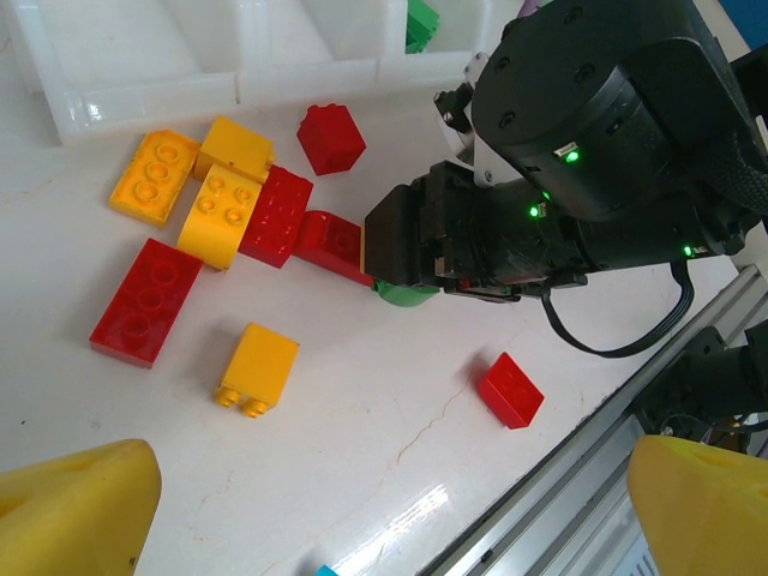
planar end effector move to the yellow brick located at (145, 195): Left: 145 millimetres; up: 1 millimetre
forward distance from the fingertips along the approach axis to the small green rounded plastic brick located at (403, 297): 223 millimetres
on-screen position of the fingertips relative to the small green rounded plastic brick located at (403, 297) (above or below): Below
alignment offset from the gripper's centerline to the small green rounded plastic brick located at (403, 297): Right: 10 millimetres; down: 76 millimetres
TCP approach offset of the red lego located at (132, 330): 136 millimetres
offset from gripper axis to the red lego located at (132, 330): Left: 131 millimetres; down: 51 millimetres
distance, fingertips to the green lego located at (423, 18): 449 millimetres
